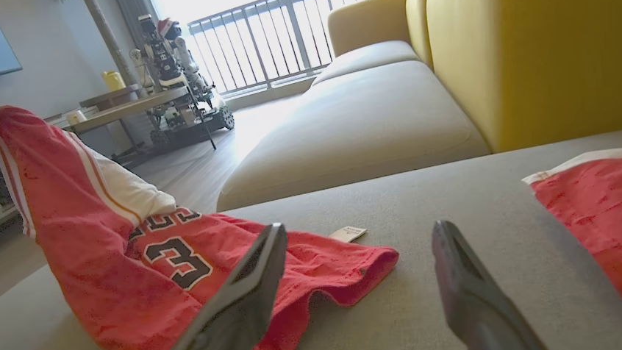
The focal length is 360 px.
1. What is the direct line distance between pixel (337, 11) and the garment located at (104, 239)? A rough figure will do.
roughly 2.9 m
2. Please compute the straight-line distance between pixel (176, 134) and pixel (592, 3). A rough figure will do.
roughly 3.1 m
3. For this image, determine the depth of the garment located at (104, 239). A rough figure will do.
roughly 0.4 m
